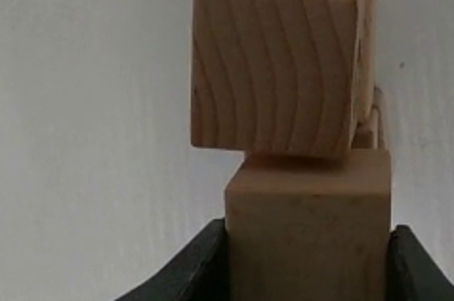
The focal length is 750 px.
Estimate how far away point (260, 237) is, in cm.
13.3
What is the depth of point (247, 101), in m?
0.138
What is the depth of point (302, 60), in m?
0.136
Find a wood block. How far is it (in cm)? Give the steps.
Location: (308, 223)
Endpoints: (229, 244), (386, 244)
Size in pixels = 386 − 229 = 157 px
Physical size ≈ 2.8 cm
Depth = focal length × physical size / size in pixels = 750 × 2.8 / 157 = 13.4 cm
